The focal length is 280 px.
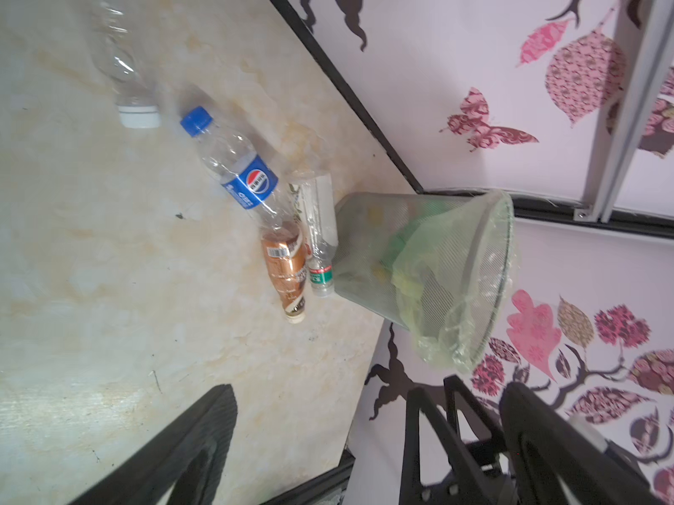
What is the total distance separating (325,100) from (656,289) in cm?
74.2

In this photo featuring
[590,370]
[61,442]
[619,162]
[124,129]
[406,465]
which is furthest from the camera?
[590,370]

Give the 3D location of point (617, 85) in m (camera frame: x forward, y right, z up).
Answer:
(0.333, 0.380, 0.211)

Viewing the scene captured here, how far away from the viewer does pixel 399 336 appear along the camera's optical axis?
32.13 inches

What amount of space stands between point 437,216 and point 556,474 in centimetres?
34.3

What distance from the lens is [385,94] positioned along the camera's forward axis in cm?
53.8

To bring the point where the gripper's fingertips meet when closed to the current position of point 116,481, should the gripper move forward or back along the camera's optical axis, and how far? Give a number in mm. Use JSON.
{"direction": "back", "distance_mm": 32}

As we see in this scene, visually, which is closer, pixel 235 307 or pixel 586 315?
pixel 235 307

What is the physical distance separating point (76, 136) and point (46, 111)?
0.02m

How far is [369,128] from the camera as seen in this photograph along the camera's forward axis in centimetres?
58.6

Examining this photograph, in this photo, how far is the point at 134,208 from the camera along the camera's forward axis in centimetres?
32.3

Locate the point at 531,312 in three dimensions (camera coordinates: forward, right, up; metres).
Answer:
(0.632, 0.466, -0.134)

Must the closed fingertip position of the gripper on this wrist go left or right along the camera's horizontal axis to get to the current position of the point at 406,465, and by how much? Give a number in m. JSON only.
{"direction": "right", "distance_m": 0.044}

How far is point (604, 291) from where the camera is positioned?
1.836 ft

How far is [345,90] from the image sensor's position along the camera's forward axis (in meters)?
0.52

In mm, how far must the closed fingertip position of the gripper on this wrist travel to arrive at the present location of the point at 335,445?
738

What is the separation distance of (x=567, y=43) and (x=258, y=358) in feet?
2.00

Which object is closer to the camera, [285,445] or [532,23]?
[532,23]

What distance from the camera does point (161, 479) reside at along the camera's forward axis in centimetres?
7.0

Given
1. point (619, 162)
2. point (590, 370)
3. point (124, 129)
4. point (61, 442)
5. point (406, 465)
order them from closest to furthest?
point (406, 465), point (124, 129), point (61, 442), point (619, 162), point (590, 370)

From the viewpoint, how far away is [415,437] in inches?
8.55

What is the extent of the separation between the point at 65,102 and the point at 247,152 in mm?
160

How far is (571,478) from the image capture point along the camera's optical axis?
0.06 metres

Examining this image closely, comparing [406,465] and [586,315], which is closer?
[406,465]

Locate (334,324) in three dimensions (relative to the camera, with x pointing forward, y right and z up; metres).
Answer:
(0.620, -0.001, -0.143)

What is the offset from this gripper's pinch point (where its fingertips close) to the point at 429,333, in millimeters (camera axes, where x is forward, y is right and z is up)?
(260, 112, -50)

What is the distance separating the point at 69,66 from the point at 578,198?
86.2 centimetres
